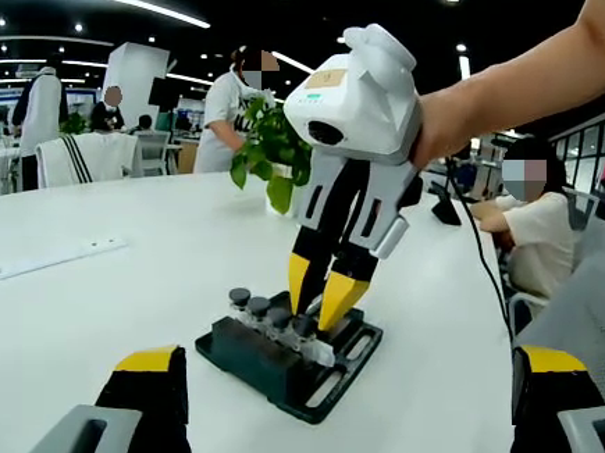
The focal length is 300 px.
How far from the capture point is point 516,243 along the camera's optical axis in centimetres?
83.9

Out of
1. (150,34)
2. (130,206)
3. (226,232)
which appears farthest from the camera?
(150,34)

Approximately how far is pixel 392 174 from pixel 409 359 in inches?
7.72

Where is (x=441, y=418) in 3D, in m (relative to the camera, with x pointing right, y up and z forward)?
(0.109, -0.162, 0.185)

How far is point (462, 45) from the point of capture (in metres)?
3.316

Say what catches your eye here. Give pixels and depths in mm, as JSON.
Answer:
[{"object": "vise", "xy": [253, 363], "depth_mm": 204}]

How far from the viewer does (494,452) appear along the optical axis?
0.457 feet

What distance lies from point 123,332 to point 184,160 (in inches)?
170.48

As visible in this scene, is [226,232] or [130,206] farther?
[130,206]

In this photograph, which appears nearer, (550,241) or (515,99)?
(515,99)

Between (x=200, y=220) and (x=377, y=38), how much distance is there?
0.581m

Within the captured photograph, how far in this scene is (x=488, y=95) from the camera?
193 mm

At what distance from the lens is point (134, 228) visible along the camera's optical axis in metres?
0.531

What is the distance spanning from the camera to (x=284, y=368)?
190mm

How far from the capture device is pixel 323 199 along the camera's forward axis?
0.728 ft

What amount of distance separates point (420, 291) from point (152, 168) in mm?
3364

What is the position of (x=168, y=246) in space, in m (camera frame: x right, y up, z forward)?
(-0.234, -0.034, 0.475)

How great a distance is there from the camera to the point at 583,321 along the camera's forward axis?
0.615ft
